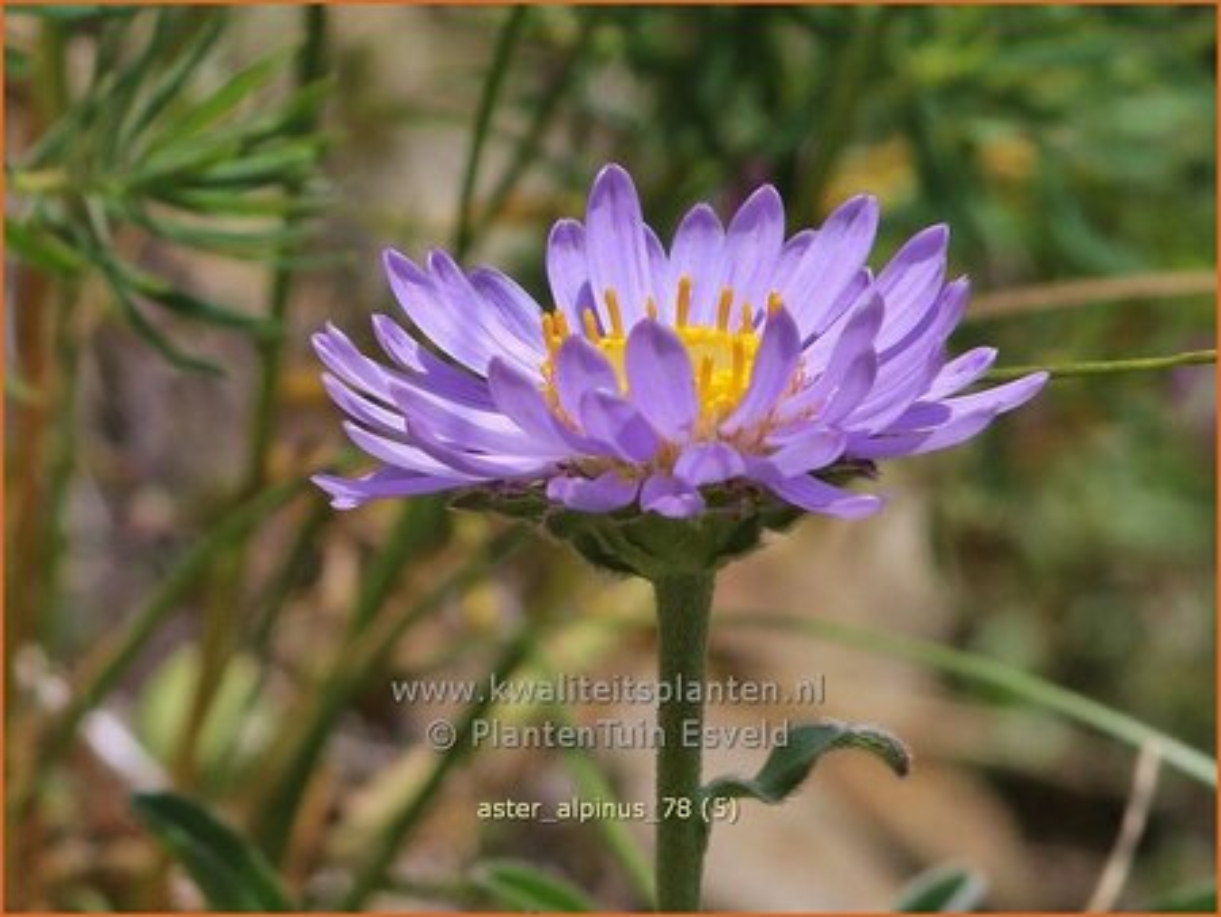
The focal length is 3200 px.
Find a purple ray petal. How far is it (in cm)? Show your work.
Location: (953, 424)
Opposite edges: (858, 457), (1045, 381)
Size in the image = sqrt((1045 - 858)**2 + (457 - 381)**2) = 202 px
Real size ~ 1.1 cm
Distance = focal length * real size / size in the image = 3200 * 1.1 / 202 = 17.4 cm
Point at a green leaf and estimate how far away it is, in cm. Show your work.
Location: (807, 758)
Opposite edges: (704, 790), (894, 736)
Size in the image = sqrt((894 - 704)**2 + (790 - 736)**2) = 198 px
Real size ~ 1.1 cm
Distance = focal length * real size / size in the image = 3200 * 1.1 / 198 = 17.8 cm
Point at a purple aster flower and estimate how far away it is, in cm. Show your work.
Location: (668, 367)
Opposite edges: (332, 389), (1043, 378)
Size in the image = sqrt((1043 - 332)**2 + (389 - 378)**2) = 711 px
Real size ~ 4.0 cm
Distance = focal length * real size / size in the image = 3200 * 4.0 / 711 = 18.0 cm
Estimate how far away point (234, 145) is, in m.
0.241
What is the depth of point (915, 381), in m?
0.175
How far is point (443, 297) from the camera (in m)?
0.195
